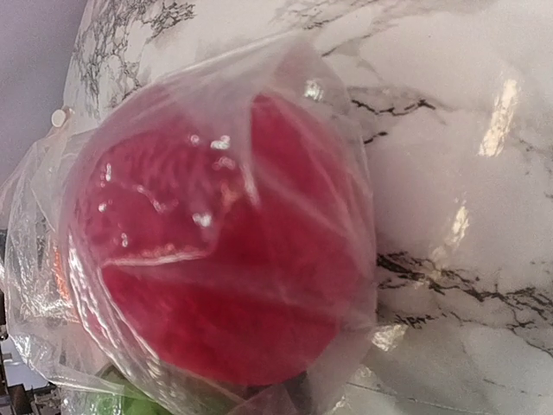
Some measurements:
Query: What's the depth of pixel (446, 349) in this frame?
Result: 2.8 in
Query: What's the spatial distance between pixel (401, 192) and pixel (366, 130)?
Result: 0.9 in
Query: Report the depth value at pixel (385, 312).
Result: 3.4 in
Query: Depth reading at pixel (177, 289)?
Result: 2.2 in
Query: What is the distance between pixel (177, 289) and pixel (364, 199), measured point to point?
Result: 2.2 in
